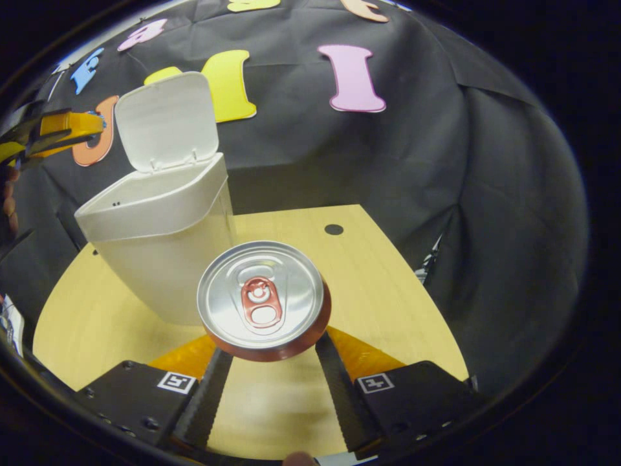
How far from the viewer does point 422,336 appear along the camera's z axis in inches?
12.04

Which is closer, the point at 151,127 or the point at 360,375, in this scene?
the point at 360,375

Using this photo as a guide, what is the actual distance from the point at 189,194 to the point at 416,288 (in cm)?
46.8

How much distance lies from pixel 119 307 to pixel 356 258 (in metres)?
0.605

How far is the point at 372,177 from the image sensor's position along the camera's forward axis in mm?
631

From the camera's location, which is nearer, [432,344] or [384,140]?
[432,344]

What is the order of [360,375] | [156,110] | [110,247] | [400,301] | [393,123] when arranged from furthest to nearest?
[393,123] > [400,301] > [156,110] > [110,247] > [360,375]

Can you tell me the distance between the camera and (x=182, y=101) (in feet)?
0.703

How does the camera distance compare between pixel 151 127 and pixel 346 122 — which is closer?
pixel 151 127

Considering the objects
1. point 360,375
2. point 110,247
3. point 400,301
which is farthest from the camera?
point 400,301

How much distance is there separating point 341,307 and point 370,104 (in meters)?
0.587

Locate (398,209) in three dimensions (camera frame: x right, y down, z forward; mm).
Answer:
(316, -96, 688)

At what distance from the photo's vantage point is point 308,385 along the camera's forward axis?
238 millimetres

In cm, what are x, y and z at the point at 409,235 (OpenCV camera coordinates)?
(39.2, 0.9, 74.9)

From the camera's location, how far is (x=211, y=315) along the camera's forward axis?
8.3 cm

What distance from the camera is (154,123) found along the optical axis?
0.223 meters

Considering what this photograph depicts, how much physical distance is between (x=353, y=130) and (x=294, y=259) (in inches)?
22.05

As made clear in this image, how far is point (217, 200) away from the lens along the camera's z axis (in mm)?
262

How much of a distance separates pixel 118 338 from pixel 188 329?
0.186 meters

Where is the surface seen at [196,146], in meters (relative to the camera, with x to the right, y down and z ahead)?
(-0.185, -0.170, 0.281)

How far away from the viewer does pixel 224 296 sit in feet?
0.295

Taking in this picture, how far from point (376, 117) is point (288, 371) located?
709 mm

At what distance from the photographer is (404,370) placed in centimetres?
6.6
